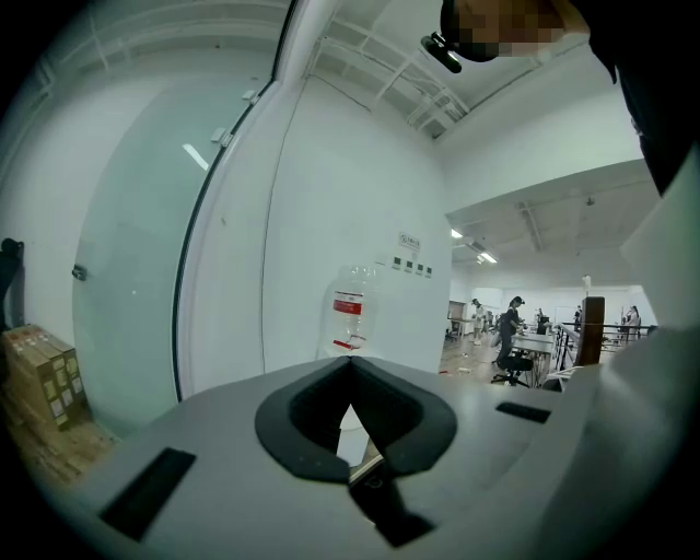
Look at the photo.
From the viewpoint of this photo, the spot at pixel column 467, row 329 is 4.43 m away.
Along the camera's viewing axis, the spot at pixel column 277, row 184 is 0.88 m out.
The depth at the spot at pixel column 492, row 307 is 4.42 m.
The range from the camera to the spot at pixel column 351, row 175 is 1.11 m.
